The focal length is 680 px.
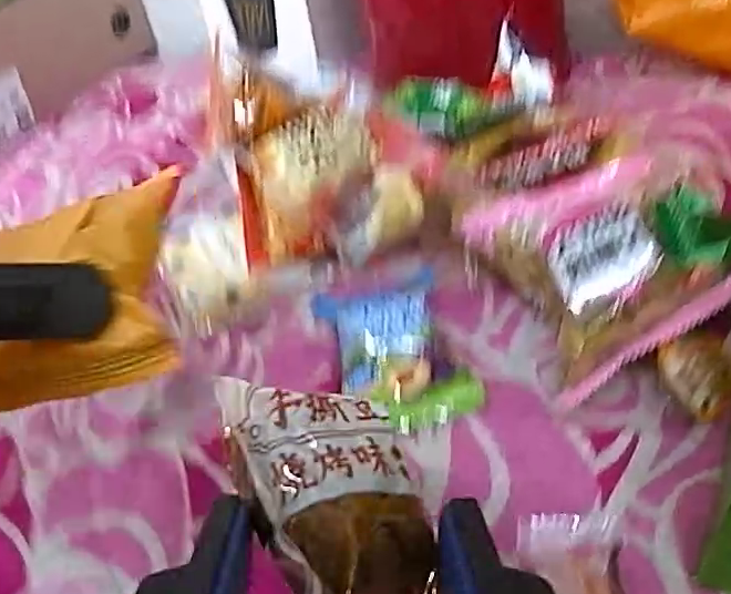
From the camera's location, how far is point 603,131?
0.927ft

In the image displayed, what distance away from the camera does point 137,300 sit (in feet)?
0.565

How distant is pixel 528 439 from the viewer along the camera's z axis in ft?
0.702

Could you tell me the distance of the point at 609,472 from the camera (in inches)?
7.81

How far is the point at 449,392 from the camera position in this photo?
22.7 centimetres

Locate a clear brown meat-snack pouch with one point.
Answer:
(359,533)

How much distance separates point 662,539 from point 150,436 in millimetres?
183

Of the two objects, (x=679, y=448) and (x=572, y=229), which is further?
(x=572, y=229)

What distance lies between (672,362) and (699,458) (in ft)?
0.105

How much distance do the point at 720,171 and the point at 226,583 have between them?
0.301 metres

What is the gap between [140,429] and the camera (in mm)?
248

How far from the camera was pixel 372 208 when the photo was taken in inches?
10.05

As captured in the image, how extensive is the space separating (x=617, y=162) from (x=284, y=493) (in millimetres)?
213

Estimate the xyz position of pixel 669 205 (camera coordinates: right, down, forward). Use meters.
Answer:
(0.108, -0.034, 0.226)

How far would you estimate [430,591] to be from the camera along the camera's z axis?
111 mm

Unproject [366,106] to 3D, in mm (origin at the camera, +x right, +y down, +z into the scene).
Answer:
(1, -95, 331)

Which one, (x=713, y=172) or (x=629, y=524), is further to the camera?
(x=713, y=172)
